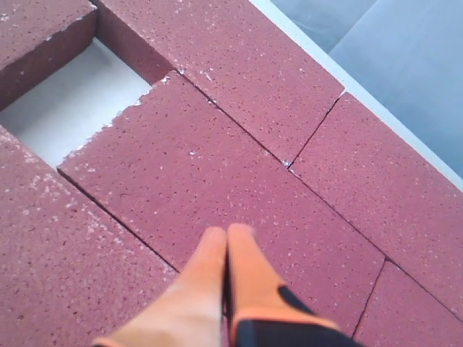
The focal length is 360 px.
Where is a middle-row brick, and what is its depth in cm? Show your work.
Location: (218, 188)
Opposite edges: (115, 119), (356, 322)
Size in the image = √((356 - 115)² + (322 - 119)²) = 315 px
Real size ≈ 23.4 cm
Distance from the camera = focal length · real size / size in the image = 360 · 23.4 / 315 = 26.7 cm
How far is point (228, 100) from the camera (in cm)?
30.1
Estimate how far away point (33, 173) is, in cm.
23.0
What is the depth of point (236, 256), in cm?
9.4
